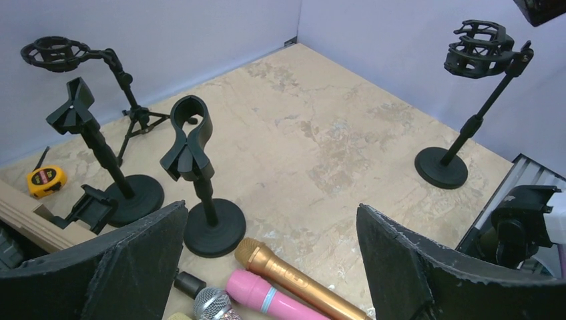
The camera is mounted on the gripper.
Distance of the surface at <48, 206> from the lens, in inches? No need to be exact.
20 in
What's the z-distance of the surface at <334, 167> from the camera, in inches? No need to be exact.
24 in
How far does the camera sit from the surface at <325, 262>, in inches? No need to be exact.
19 in
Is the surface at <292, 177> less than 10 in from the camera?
no
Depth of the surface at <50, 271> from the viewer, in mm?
63 mm
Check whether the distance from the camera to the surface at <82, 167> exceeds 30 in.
no
